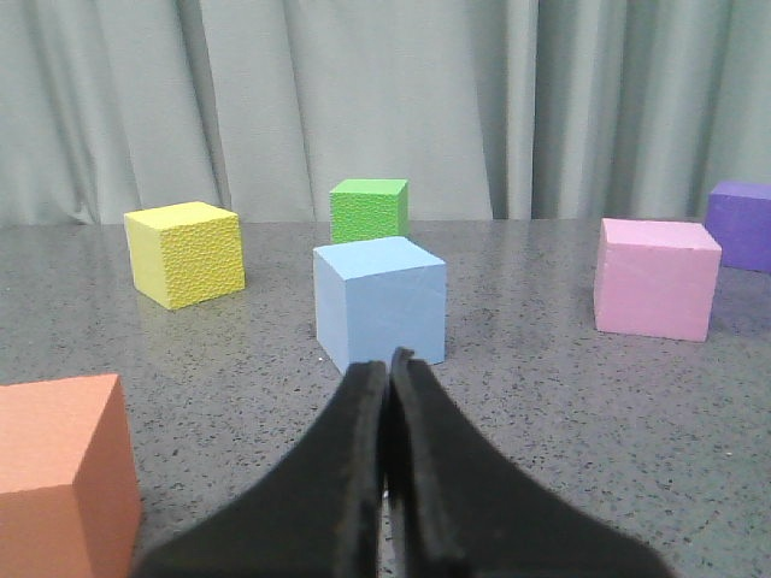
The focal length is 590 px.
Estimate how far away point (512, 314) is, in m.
0.404
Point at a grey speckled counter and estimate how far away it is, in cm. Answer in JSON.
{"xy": [530, 411], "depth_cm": 29.4}
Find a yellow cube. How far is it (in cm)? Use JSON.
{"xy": [187, 253], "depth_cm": 41.6}
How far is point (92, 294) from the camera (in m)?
0.451
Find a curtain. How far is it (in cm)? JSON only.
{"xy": [363, 108], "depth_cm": 61.1}
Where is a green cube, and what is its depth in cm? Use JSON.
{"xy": [370, 211], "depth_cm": 50.7}
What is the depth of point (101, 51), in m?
0.595
